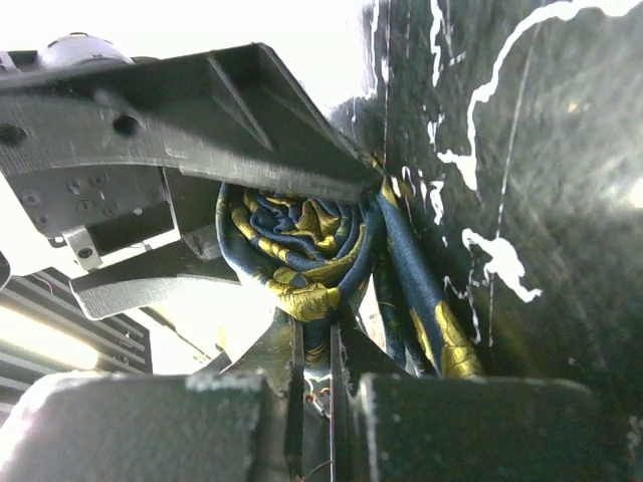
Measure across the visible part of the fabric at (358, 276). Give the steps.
True size ≈ 4.3 cm
Edges: (286, 313), (417, 246)
Size in the image = √((417 - 286)² + (313 - 246)²) = 147 px
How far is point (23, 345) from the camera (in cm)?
239.5
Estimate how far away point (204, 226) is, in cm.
19.3
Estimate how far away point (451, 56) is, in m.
0.065
